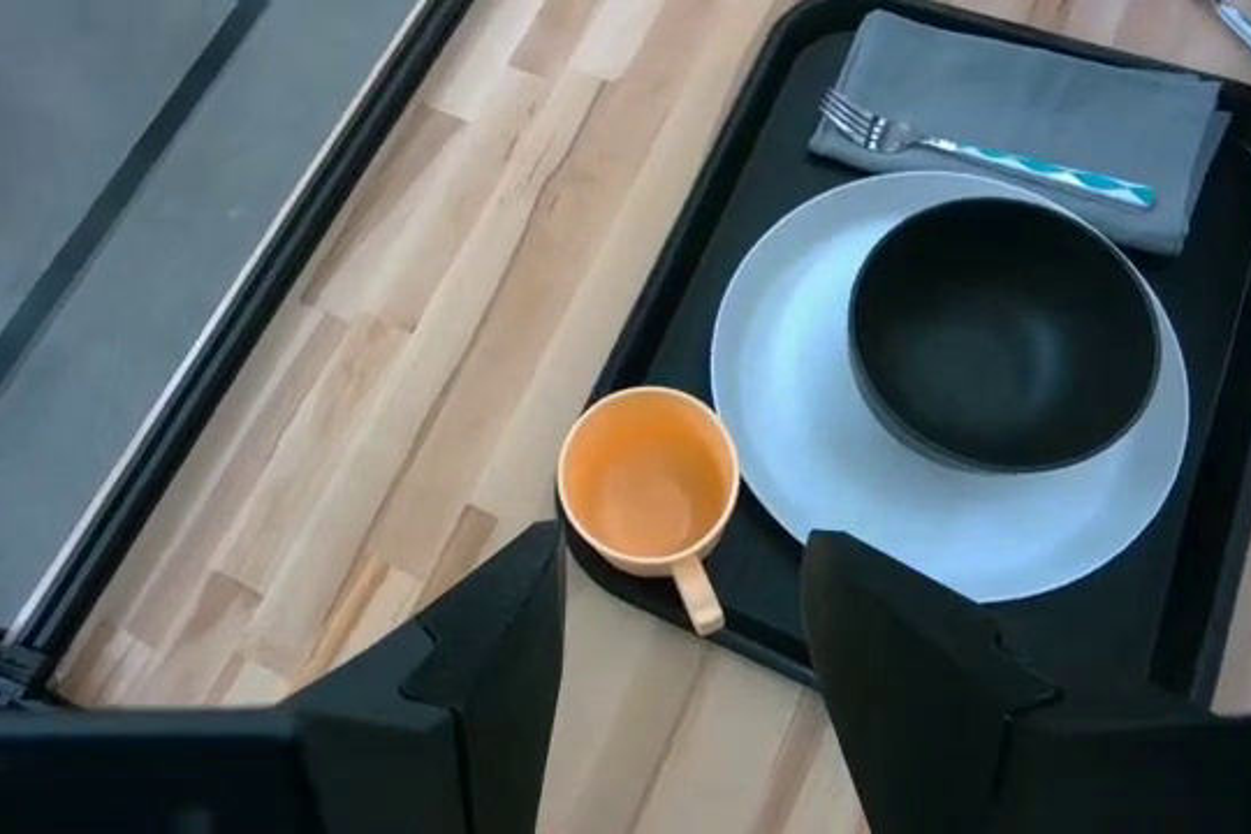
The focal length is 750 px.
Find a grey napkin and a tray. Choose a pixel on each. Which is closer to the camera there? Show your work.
Grey napkin: pixel (1127, 123), depth ≈ 48.2 cm
Tray: pixel (1131, 626), depth ≈ 40.0 cm
Compare the depths: 40.0 < 48.2
Closer: tray
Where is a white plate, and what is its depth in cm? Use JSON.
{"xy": [1008, 536], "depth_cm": 41.8}
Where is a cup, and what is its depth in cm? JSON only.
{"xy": [647, 459], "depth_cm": 42.3}
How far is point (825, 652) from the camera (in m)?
0.09
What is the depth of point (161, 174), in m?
1.63
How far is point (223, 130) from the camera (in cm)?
164.8
